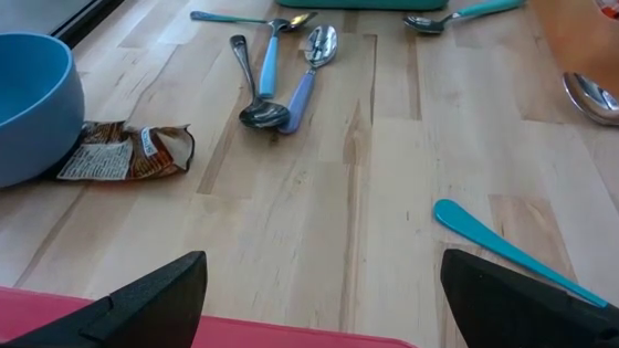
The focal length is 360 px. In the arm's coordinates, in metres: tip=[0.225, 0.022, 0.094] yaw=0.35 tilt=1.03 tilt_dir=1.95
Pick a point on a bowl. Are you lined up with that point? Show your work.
Bowl: pixel (2, 105)
Spot straight below the gripper: (322, 336)
Error right in the image: about -0.280 m
Error up in the image: about 0.216 m
Image right, in the arm's axes = (cos(yaw), sin(yaw)) = (cos(0.35), sin(0.35)) = (0.939, 0.343)
Image up, in the arm's axes = (-sin(yaw), cos(yaw)) = (-0.343, 0.939)
Move = error right * image right + error up * image up = -0.280 * (0.939, 0.343) + 0.216 * (-0.343, 0.939) = (-0.337, 0.107) m
New position = tip + move = (0.225, 0.022) + (-0.337, 0.107) = (-0.112, 0.129) m
Distance to move = sqrt((-0.337)^2 + 0.107^2) = 0.354 m
Lined up (within 0.02 m)? 0.354 >= 0.02, so no
